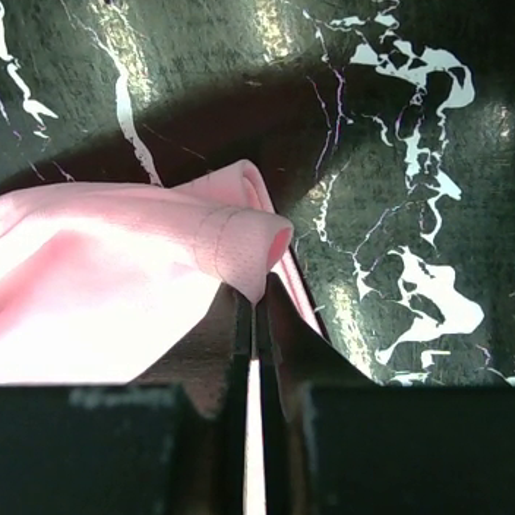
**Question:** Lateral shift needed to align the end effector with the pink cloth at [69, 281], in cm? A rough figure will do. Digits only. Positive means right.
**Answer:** -7

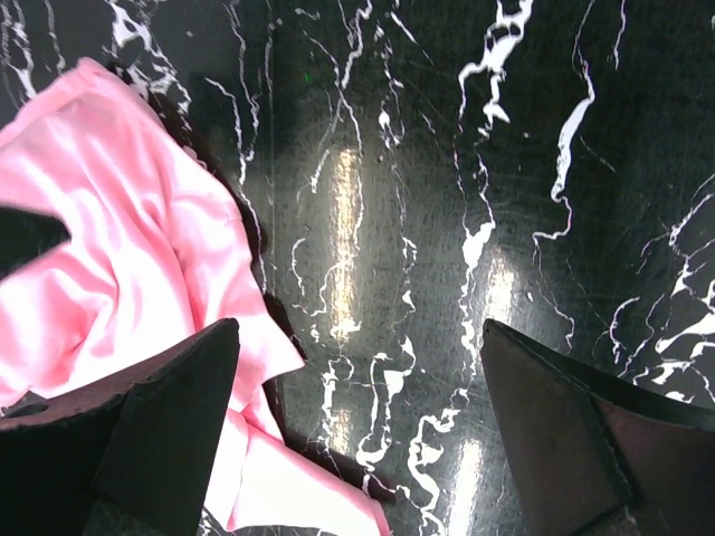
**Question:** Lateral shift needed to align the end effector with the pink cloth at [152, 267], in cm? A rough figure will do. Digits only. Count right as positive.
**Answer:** -13

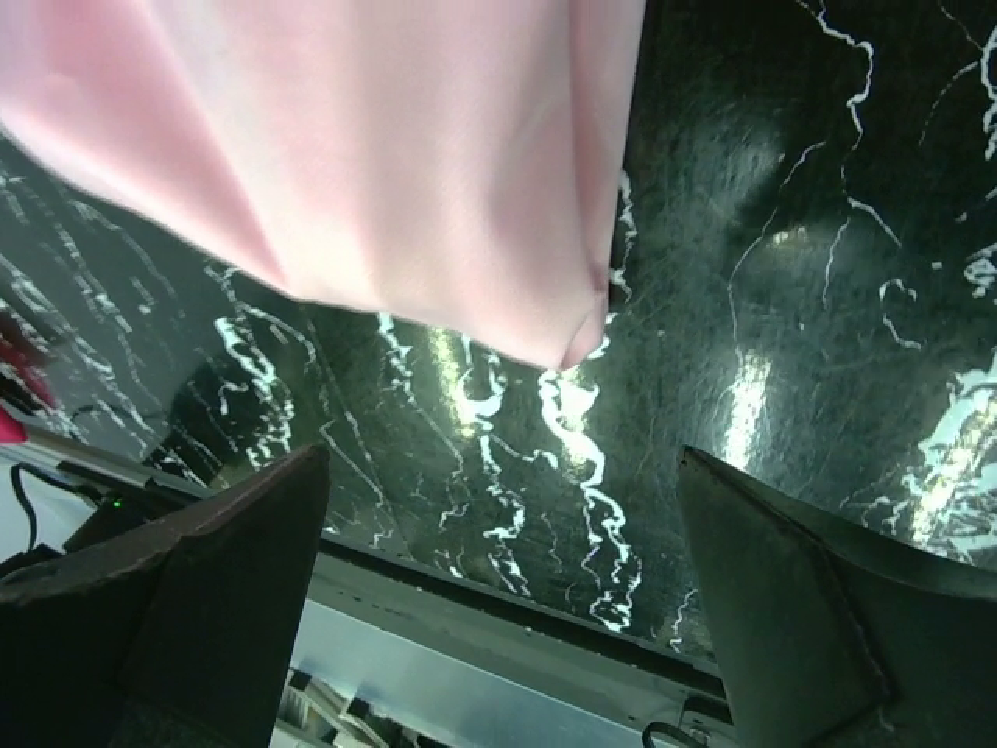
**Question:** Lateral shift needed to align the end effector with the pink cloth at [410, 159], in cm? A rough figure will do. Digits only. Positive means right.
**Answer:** -2

